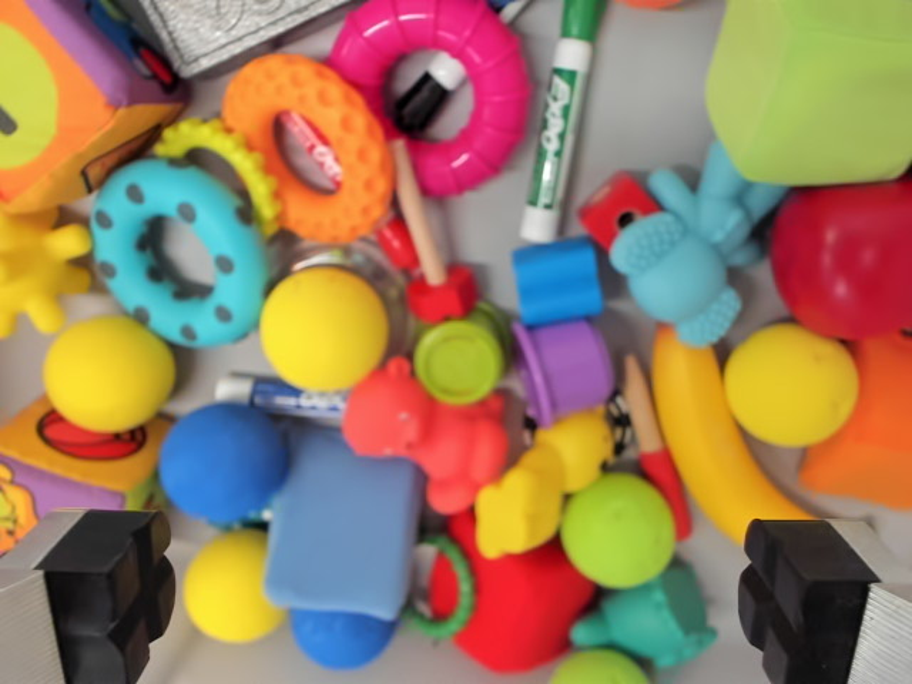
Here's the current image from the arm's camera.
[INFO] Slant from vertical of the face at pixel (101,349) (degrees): 44
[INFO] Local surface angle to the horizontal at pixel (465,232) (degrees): 0
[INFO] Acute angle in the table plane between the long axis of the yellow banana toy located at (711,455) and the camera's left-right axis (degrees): 56
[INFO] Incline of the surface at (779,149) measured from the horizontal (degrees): 40
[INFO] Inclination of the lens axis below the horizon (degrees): 71
